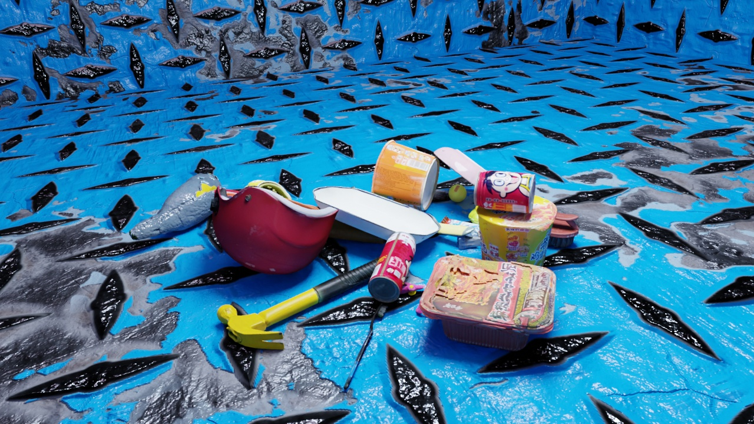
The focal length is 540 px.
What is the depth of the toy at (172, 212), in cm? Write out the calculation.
Opposite edges: (140, 239), (213, 174)
Physical size ≈ 21.7 cm
Apparent size = √((213 - 140)² + (239 - 174)²) = 98 px
Distance from the camera = focal length · physical size / apparent size = 540 · 21.7 / 98 = 119.6 cm
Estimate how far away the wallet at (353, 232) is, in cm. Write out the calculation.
Opposite edges: (330, 231), (385, 240)
Physical size ≈ 11.6 cm
Apparent size = √((385 - 330)² + (240 - 231)²) = 56 px
Distance from the camera = focal length · physical size / apparent size = 540 · 11.6 / 56 = 111.9 cm
